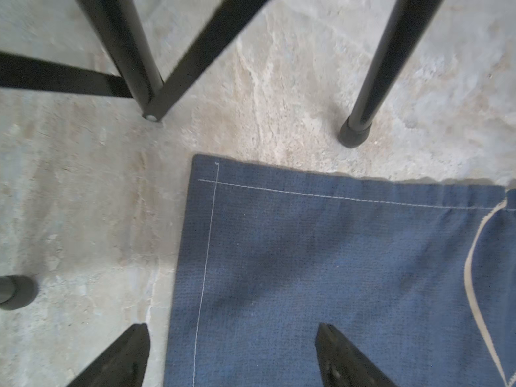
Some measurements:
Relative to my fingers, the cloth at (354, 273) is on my right.
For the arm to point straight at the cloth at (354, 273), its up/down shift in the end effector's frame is 0.026 meters down.
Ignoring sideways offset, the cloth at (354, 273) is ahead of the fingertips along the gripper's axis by 0.057 meters.
